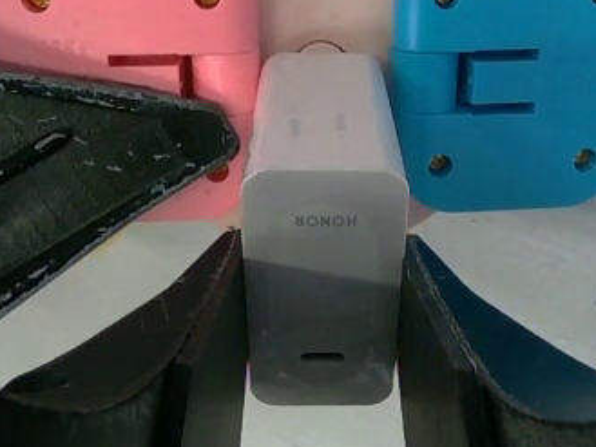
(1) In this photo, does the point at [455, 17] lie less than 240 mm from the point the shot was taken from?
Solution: Yes.
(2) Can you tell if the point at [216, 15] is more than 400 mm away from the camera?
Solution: No.
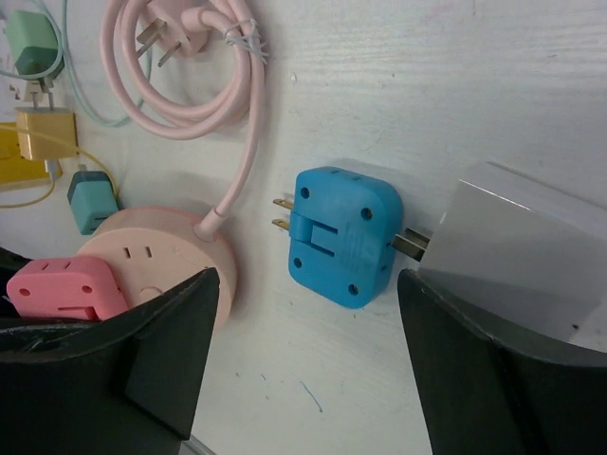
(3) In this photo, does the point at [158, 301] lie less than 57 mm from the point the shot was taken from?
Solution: No.
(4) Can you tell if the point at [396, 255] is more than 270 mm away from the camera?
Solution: No.
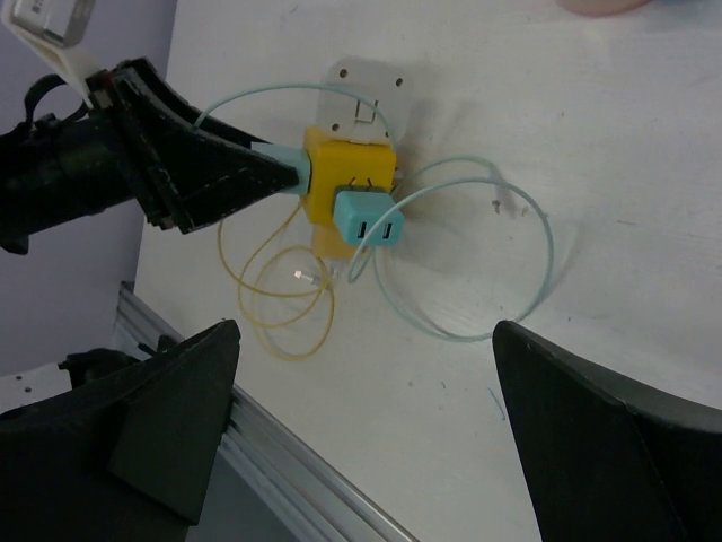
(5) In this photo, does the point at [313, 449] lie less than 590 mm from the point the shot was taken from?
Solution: Yes.
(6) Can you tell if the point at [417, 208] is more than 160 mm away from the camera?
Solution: Yes.
